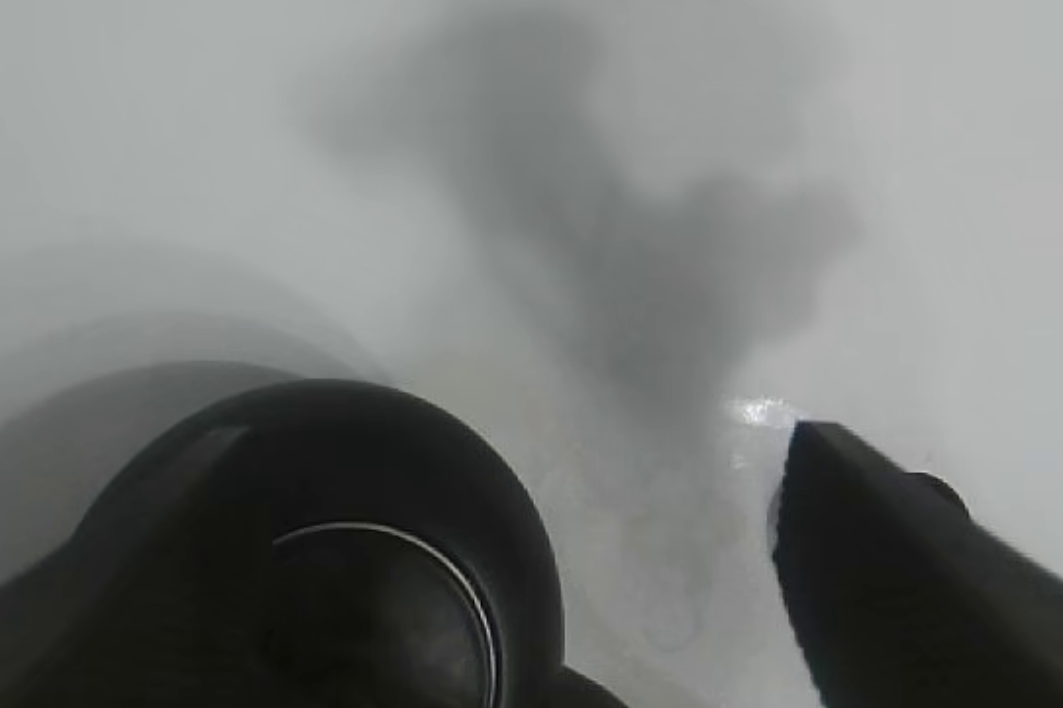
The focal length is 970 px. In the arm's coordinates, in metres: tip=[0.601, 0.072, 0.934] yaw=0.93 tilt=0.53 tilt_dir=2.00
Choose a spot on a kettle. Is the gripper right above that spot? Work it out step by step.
Kettle: pixel (318, 577)
Spot straight below the gripper: (352, 403)
Offset right in the picture ≈ -0.010 m
Offset up in the picture ≈ -0.040 m
Picture right, in the arm's axes = (cos(yaw), sin(yaw)) = (cos(0.93), sin(0.93)) = (0.598, 0.802)
Picture up, in the arm's axes = (-sin(yaw), cos(yaw)) = (-0.802, 0.598)
Move = offset right * picture right + offset up * picture up = -0.010 * (0.598, 0.802) + (-0.040) * (-0.802, 0.598) = (0.026, -0.032) m
Target = tip + move = (0.601, 0.072) + (0.026, -0.032) = (0.627, 0.040) m
Distance to move = sqrt(0.026^2 + (-0.032)^2) = 0.041 m
Lined up (within 0.02 m)? 0.041 >= 0.02, so no
